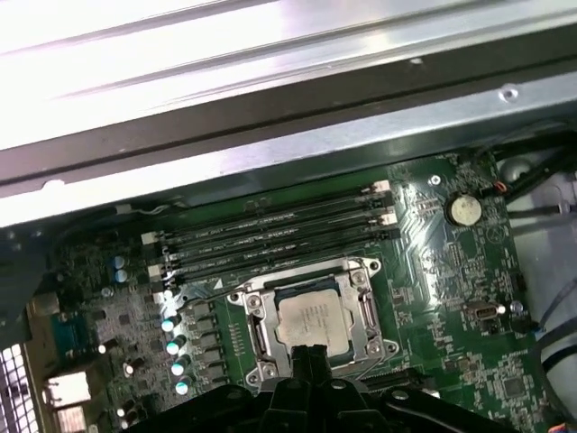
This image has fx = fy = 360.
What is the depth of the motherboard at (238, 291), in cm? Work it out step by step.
Physical size: about 30.4 cm
Endpoints: (58, 291), (524, 293)
Size in the image = sqrt((524 - 58)^2 + (293 - 291)^2) = 466 px
Distance = focal length * physical size / size in the image = 360 * 30.4 / 466 = 23.5 cm
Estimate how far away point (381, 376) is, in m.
0.236
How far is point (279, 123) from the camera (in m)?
0.088
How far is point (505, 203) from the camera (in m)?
0.250
